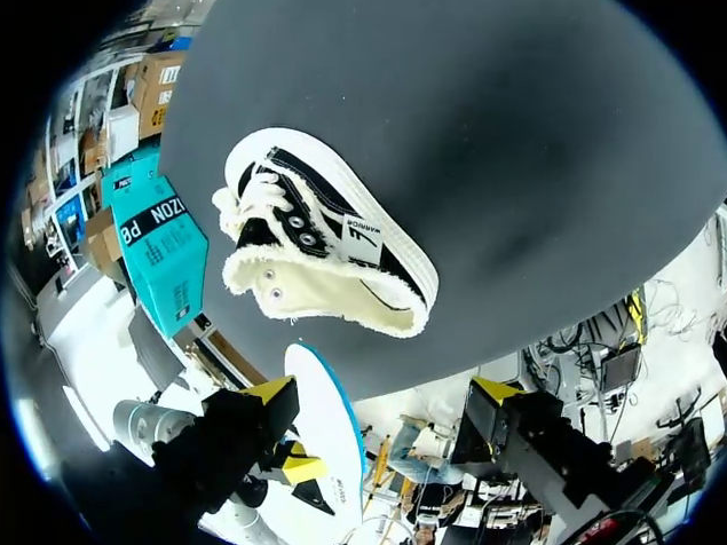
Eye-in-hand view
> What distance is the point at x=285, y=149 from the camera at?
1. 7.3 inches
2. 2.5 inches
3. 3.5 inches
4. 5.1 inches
1.
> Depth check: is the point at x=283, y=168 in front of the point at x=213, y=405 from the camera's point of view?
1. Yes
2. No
2.
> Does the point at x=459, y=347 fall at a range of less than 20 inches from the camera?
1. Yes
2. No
1.
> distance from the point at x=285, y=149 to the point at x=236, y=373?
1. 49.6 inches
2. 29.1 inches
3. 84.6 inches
1.
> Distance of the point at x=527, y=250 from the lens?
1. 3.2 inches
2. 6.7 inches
2.
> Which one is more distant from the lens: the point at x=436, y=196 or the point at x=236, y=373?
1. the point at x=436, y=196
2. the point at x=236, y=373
2.
